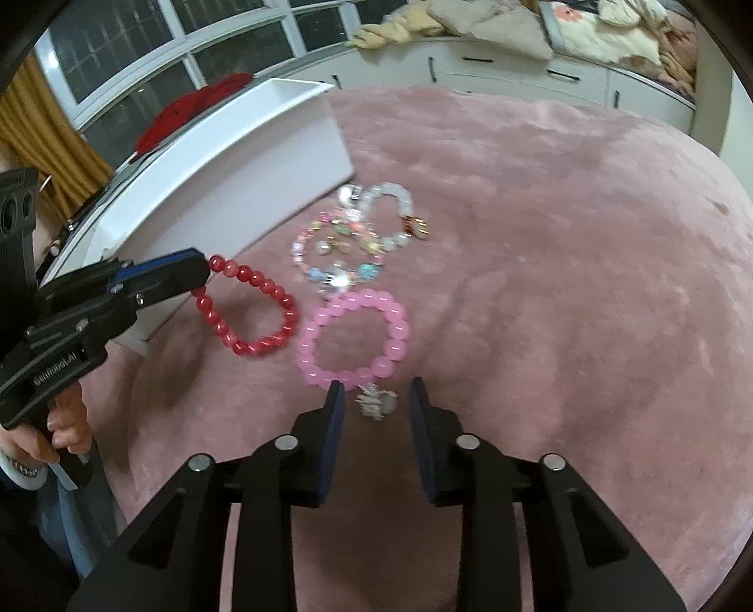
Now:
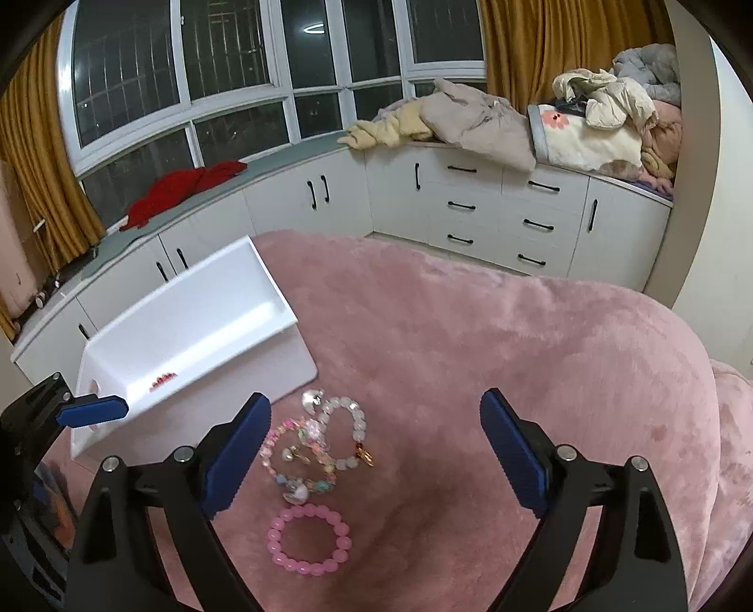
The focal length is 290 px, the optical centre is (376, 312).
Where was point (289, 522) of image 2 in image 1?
[326, 326]
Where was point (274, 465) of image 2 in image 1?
[307, 261]
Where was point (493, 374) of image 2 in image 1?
[542, 154]
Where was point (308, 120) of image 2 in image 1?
[311, 36]
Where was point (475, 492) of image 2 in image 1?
[554, 246]
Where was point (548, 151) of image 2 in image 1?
[564, 42]
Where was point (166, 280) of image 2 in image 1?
hidden
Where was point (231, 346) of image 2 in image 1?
[261, 119]
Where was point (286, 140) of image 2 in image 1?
[290, 55]
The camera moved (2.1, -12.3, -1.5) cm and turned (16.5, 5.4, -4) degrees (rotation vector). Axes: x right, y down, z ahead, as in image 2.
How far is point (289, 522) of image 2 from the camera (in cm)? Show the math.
In image 1: (326, 326)
Lens distortion: too large to triangulate
Depth by eye ≈ 19.2 cm
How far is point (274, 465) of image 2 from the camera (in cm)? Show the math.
In image 1: (307, 261)
Lens distortion: too large to triangulate
Depth by eye ≈ 22.9 cm
